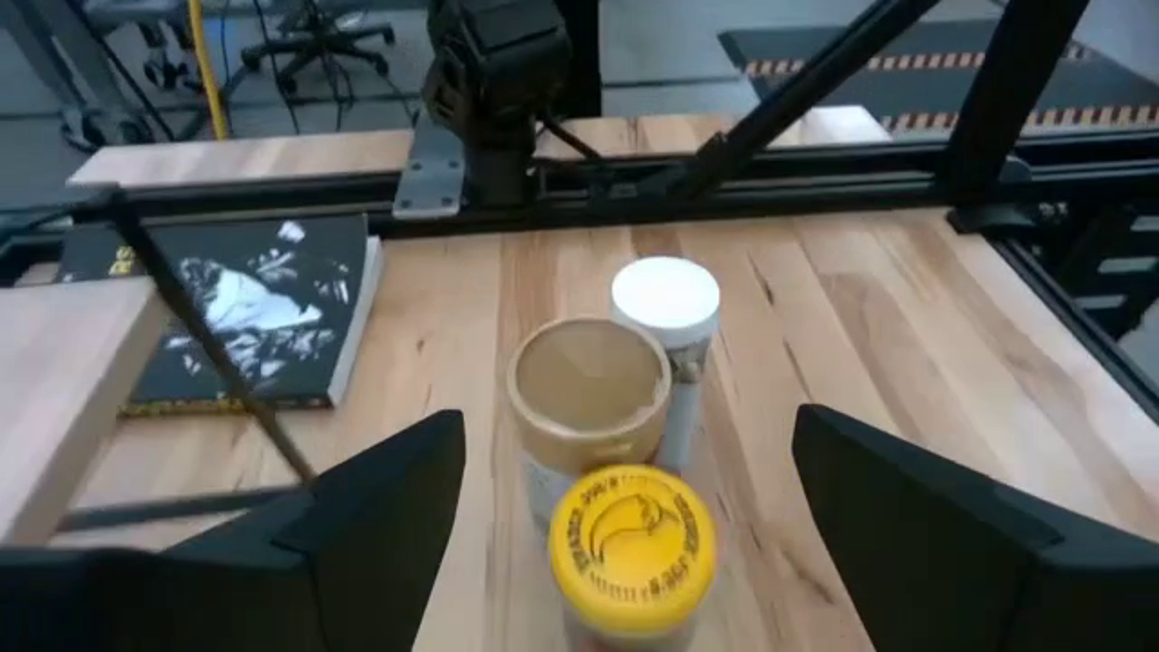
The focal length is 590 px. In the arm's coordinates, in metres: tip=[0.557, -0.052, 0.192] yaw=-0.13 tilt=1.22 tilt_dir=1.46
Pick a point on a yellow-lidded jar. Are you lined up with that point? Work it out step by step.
Yellow-lidded jar: pixel (634, 535)
Going straight down, the gripper lands at: (633, 606)
Offset right in the picture ~ 0.002 m
Offset up in the picture ~ 0.019 m
Picture right, in the arm's axes = (cos(yaw), sin(yaw)) = (cos(-0.13), sin(-0.13)) = (0.992, -0.130)
Picture up, in the arm's axes = (-sin(yaw), cos(yaw)) = (0.130, 0.992)
Move = offset right * picture right + offset up * picture up = 0.002 * (0.992, -0.130) + 0.019 * (0.130, 0.992) = (0.004, 0.019) m
Target = tip + move = (0.557, -0.052) + (0.004, 0.019) = (0.561, -0.033) m
Distance to move = sqrt(0.004**2 + 0.019**2) = 0.019 m
Lined up (within 0.02 m)? 0.019 < 0.02, so yes
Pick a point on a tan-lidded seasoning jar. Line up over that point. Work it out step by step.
Tan-lidded seasoning jar: pixel (589, 373)
Going straight down, the gripper lands at: (633, 606)
Offset right in the picture ~ -0.011 m
Offset up in the picture ~ 0.081 m
Picture right, in the arm's axes = (cos(yaw), sin(yaw)) = (cos(-0.13), sin(-0.13)) = (0.992, -0.130)
Picture up, in the arm's axes = (-sin(yaw), cos(yaw)) = (0.130, 0.992)
Move = offset right * picture right + offset up * picture up = -0.011 * (0.992, -0.130) + 0.081 * (0.130, 0.992) = (0.000, 0.082) m
Target = tip + move = (0.557, -0.052) + (0.000, 0.082) = (0.557, 0.030) m
Distance to move = sqrt(0.000**2 + 0.082**2) = 0.082 m
Lined up before moving (within 0.02 m)? 0.082 >= 0.02, so no
